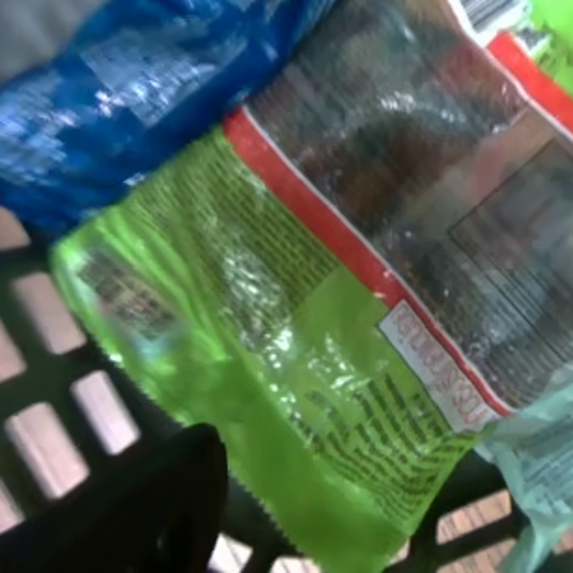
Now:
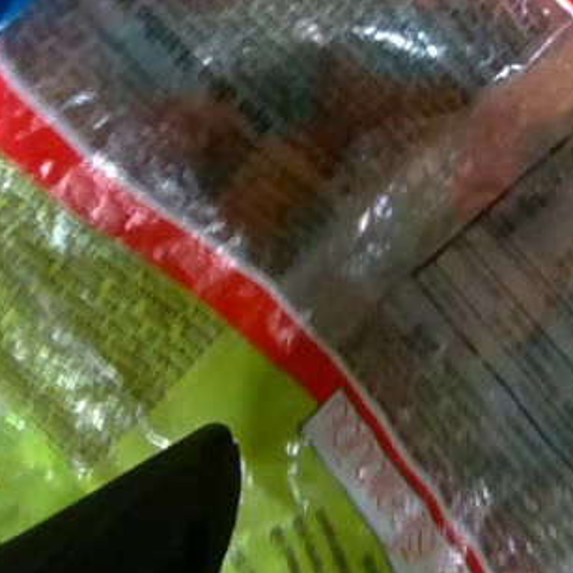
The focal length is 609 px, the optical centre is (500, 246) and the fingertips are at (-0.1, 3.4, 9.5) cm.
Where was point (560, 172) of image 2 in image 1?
[525, 179]
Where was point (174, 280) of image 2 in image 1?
[316, 235]
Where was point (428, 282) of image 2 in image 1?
[456, 236]
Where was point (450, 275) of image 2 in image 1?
[467, 231]
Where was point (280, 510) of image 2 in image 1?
[361, 377]
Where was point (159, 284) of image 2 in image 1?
[308, 236]
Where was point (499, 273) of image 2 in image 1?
[492, 230]
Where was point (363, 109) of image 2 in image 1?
[423, 146]
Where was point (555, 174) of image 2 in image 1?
[522, 180]
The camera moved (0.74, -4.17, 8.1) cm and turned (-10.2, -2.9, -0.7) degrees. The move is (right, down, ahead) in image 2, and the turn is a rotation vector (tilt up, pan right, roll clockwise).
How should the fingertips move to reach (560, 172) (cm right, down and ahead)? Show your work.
Match in image 1: (525, 179)
Lens distortion: small
Corrected for the turn = (525, 179) rotated by (10.2, 2.9, 0.7) degrees = (559, 66)
Shift in y = 66 - 172 = -106 px
Pixels from centre = 66 - 246 = -180 px
Depth = (focal length × move down - pixels from centre × move ahead) / shift = (609 × (-4.17) - (-180) × 8.1) / (-106) = (-2539.53 - (-1458)) / (-106) = -1081.53 / (-106) = 10.2 cm
Right of the camera = (x - centre x) × depth / focal length = (560 - 500) × 10.2 / 609 = 1.0 cm
Down from the camera = (y - centre y) × depth / focal length = (172 - 246) × 10.2 / 609 = -1.2 cm
From the fingertips = (right, down, depth) - fingertips = (1.0, -1.2, 10.2) - (-0.1, 3.4, 9.5) = (1.1, -4.6, 0.7) cm
Between the fingers? no
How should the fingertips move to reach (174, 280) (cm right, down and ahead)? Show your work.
Match in image 1: (316, 235)
Lens distortion: small
Corrected for the turn = (316, 235) rotated by (10.2, 2.9, 0.7) degrees = (347, 124)
Shift in x = 347 - 174 = 173 px
Pixels from centre = 347 - 500 = -153 px
Depth = (focal length × move right - pixels from centre × move ahead) / shift = (609 × 0.74 - (-153) × 8.1) / 173 = (450.66 - (-1239.3)) / 173 = 1689.96 / 173 = 9.8 cm
Right of the camera = (x - centre x) × depth / focal length = (174 - 500) × 9.8 / 609 = -5.2 cm
Down from the camera = (y - centre y) × depth / focal length = (280 - 246) × 9.8 / 609 = 0.5 cm
From the fingertips = (right, down, depth) - fingertips = (-5.2, 0.5, 9.8) - (-0.1, 3.4, 9.5) = (-5.1, -2.9, 0.3) cm
Between the fingers? no
